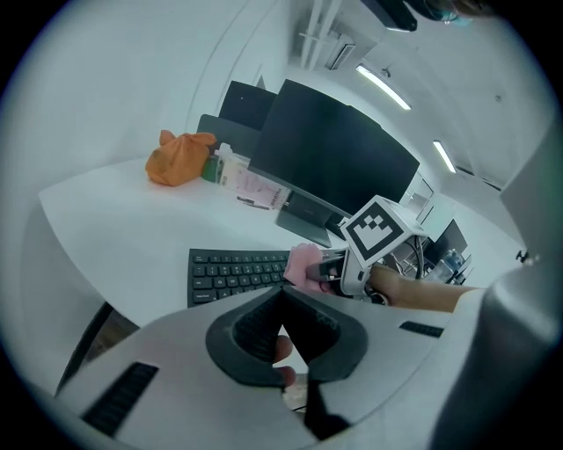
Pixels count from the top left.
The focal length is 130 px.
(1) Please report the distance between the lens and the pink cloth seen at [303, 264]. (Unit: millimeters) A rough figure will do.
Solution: roughly 252 millimetres
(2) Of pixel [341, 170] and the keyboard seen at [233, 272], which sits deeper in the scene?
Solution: pixel [341, 170]
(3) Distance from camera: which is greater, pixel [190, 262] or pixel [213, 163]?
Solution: pixel [213, 163]
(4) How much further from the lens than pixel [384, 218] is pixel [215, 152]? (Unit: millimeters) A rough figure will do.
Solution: roughly 340 millimetres
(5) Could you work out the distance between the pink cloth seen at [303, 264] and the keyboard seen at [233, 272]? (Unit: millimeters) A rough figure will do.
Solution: roughly 133 millimetres
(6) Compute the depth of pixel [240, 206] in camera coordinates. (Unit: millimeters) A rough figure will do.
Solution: roughly 430 millimetres
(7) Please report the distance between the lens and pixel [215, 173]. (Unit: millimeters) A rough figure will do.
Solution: roughly 477 millimetres
